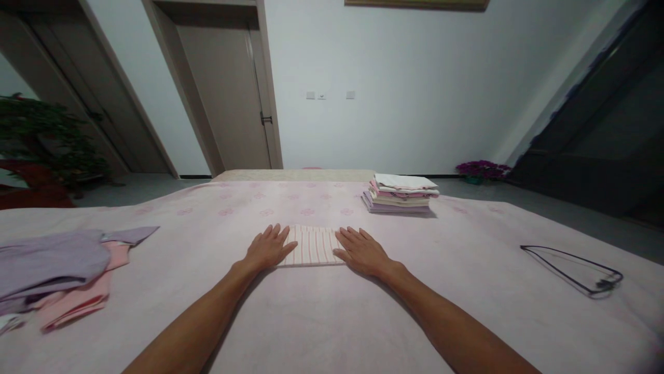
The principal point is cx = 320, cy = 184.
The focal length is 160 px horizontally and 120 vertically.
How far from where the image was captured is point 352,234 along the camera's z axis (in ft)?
1.469

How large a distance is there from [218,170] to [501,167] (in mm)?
3502

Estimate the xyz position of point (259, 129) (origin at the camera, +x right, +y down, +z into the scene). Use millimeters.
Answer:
(-735, -868, 1939)

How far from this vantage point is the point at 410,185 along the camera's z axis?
0.534 metres

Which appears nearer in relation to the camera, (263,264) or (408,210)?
(263,264)

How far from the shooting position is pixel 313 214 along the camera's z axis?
58.6 centimetres

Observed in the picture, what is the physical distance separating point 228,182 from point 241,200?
265 mm

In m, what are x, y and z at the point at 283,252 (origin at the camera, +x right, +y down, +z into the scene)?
(-0.093, 0.219, 0.396)

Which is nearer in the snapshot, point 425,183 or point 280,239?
point 280,239

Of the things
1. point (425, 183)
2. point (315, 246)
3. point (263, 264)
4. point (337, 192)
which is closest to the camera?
point (263, 264)

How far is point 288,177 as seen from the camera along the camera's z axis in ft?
3.109

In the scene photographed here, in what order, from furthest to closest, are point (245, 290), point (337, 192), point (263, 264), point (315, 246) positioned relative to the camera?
point (337, 192) > point (315, 246) > point (263, 264) > point (245, 290)

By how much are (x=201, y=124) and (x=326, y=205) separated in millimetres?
1987

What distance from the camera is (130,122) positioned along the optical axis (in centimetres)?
168.8

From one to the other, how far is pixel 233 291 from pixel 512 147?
3175 millimetres

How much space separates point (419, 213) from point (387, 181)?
209 millimetres

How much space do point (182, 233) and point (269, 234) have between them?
0.270 m

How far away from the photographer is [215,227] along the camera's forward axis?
516 mm

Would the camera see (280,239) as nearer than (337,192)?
Yes

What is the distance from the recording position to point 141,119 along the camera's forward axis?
5.462ft

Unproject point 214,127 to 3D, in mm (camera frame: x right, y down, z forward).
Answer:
(-1274, -907, 1932)

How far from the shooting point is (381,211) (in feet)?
1.929

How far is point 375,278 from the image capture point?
1.079 ft
